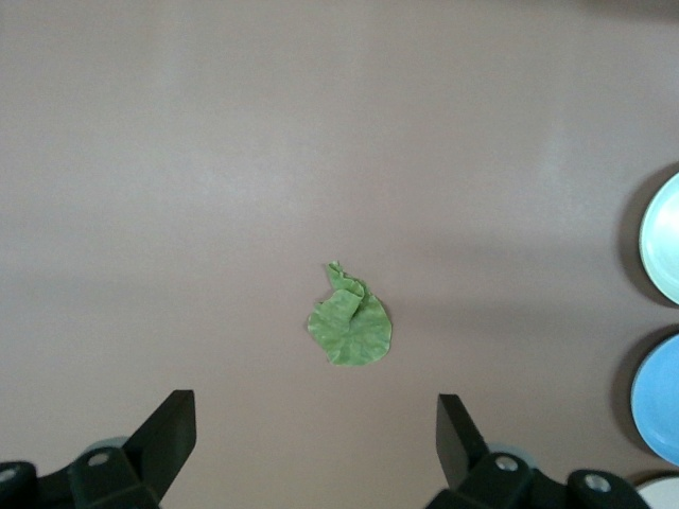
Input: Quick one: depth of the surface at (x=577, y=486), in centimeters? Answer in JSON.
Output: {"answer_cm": 9.5}
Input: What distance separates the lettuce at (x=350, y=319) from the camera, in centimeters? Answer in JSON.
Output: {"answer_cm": 55.9}
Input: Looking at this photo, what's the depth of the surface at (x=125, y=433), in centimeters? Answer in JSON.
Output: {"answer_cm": 58.5}
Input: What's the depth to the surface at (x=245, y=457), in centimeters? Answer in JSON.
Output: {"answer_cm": 58.4}
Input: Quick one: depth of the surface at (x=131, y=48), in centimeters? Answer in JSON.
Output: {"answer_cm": 53.1}
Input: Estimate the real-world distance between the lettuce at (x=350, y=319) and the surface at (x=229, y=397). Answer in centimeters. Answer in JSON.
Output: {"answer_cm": 20.4}
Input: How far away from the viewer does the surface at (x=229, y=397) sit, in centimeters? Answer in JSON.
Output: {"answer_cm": 57.6}
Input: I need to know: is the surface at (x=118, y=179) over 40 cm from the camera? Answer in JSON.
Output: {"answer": true}
